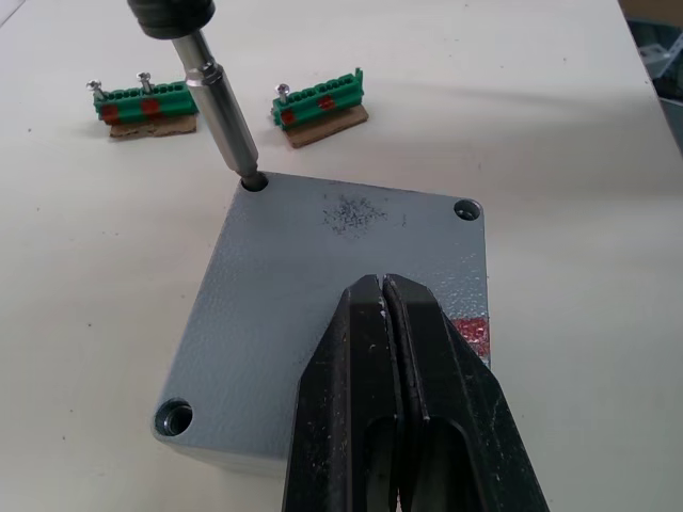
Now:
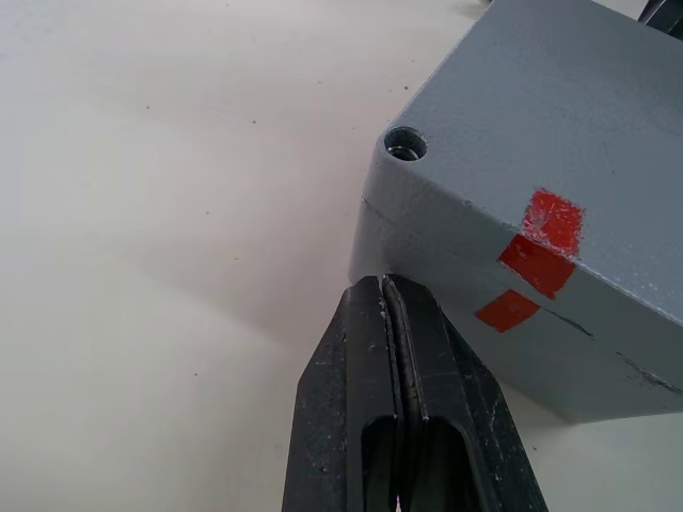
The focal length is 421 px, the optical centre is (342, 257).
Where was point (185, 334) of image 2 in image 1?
out of view
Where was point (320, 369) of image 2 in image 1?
on the gripper
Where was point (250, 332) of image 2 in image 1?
out of view
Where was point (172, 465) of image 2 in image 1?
out of view
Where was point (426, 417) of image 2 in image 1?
on the gripper
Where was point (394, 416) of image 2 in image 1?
on the gripper
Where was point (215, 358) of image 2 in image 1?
out of view
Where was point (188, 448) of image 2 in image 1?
out of view
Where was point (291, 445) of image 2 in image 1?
on the gripper
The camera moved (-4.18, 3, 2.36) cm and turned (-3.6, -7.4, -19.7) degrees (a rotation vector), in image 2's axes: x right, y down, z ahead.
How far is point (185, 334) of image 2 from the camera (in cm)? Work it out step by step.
Match in image 1: out of view, so can't triangulate
Depth by eye ≈ 10.5 cm
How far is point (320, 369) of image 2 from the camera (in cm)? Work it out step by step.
Match in image 1: it moves with the camera, so can't triangulate
Depth by eye ≈ 6.7 cm
